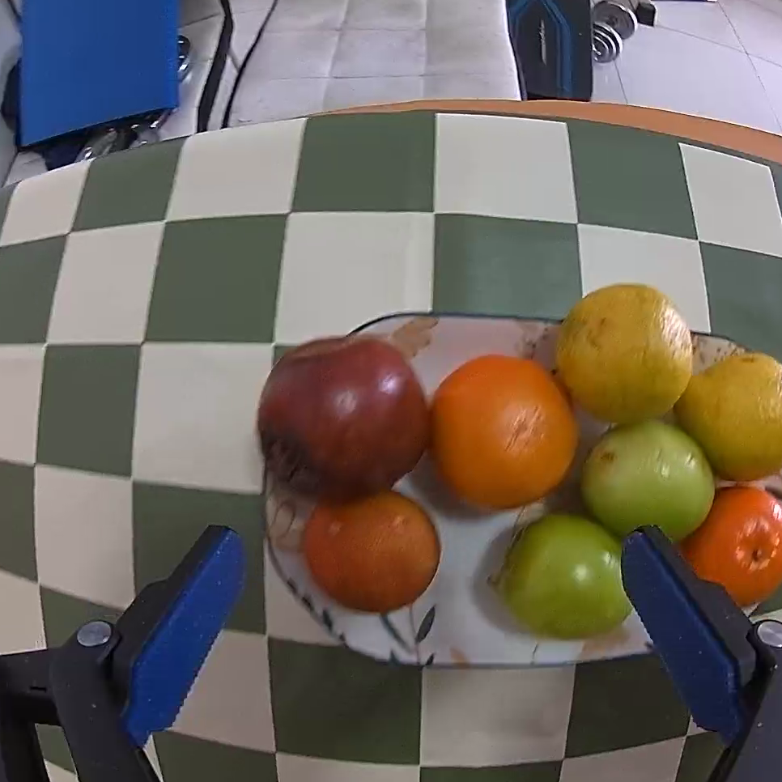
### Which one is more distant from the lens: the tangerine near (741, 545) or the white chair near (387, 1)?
The white chair

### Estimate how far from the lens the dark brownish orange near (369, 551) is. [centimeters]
17.3 centimeters

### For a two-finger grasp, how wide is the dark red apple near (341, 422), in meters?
0.063 meters

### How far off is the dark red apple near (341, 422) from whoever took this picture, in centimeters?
16.2 centimeters

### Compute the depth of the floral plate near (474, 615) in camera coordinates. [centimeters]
21.5 centimeters

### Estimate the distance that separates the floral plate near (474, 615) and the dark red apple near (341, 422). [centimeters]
11.9 centimeters

